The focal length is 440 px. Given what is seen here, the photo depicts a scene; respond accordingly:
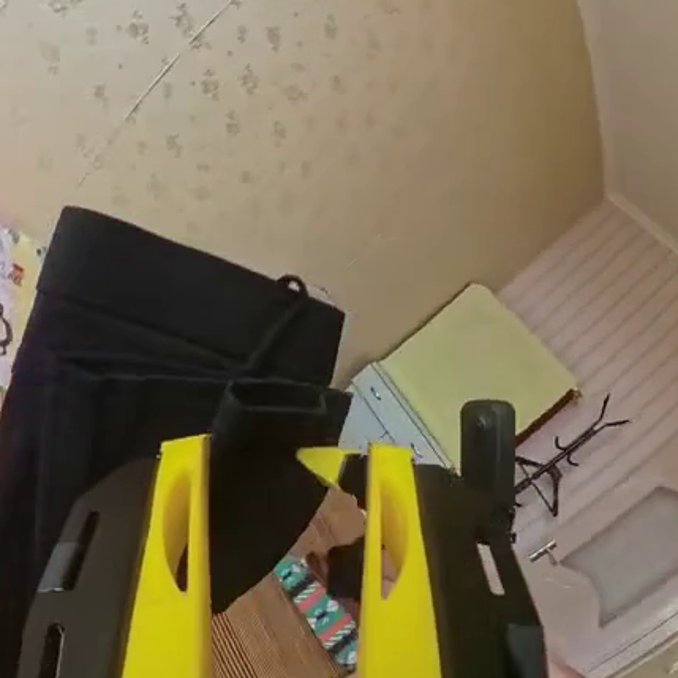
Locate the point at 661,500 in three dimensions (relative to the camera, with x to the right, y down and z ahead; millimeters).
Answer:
(1843, 778, 2035)

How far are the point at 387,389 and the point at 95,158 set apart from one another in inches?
73.47

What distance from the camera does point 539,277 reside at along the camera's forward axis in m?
2.734

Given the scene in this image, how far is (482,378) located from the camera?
2416 millimetres

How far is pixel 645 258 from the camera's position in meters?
2.496

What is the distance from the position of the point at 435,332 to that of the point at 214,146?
1668mm

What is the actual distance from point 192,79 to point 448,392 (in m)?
1.949

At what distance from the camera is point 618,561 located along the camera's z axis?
2.020m

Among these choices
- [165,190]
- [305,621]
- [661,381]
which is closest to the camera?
[305,621]

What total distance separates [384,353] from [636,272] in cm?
168.2

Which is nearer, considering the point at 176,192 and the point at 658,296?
the point at 176,192

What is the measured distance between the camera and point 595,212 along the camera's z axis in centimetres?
271.5

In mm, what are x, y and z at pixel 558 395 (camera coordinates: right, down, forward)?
(1175, 254, 2229)

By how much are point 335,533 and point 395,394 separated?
127.4cm

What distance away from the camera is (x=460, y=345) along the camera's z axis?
252.8cm

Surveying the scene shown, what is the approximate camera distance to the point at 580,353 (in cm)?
248.2

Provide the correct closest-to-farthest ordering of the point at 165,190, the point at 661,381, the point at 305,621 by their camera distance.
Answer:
the point at 305,621 → the point at 165,190 → the point at 661,381

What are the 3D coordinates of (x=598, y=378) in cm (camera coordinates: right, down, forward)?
(152.2, 16.1, 239.6)

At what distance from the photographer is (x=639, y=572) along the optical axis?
6.390ft

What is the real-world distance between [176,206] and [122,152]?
268 mm

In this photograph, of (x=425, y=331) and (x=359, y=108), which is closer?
(x=359, y=108)

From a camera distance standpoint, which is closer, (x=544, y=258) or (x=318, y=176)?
(x=318, y=176)

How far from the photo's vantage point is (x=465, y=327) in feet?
8.359
